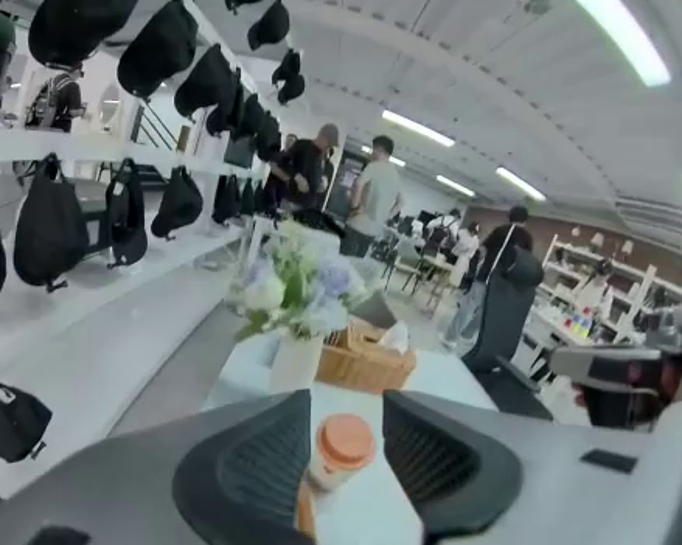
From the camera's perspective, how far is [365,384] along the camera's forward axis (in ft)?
1.701

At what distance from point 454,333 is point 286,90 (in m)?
2.686

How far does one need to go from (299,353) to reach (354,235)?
1.767 metres

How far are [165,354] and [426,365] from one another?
1.143 m

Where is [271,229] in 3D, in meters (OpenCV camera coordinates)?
(-0.461, -0.288, 1.503)

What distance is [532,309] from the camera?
183.2 centimetres

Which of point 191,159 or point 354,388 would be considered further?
point 191,159

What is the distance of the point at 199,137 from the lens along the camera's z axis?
4.960 feet

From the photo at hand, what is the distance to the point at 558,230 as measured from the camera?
11.636 feet

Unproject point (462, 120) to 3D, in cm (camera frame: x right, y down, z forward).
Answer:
(184.9, -236.0, 300.5)

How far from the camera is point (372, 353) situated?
509mm

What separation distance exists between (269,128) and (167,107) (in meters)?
3.826

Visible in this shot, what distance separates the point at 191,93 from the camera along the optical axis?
540 mm

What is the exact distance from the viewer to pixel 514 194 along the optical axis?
4246 mm

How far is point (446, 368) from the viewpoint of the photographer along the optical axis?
27.05 inches

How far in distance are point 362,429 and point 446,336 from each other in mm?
2505

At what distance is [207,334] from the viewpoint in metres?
1.377

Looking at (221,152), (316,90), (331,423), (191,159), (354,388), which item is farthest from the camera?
(316,90)

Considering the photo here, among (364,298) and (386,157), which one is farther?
(386,157)

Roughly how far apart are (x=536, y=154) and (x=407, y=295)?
3057 millimetres

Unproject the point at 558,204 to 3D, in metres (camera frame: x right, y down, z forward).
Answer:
(4.408, -1.420, 3.634)

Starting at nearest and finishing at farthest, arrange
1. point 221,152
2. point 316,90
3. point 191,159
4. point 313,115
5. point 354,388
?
point 354,388 < point 191,159 < point 221,152 < point 316,90 < point 313,115

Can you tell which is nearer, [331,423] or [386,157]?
[331,423]
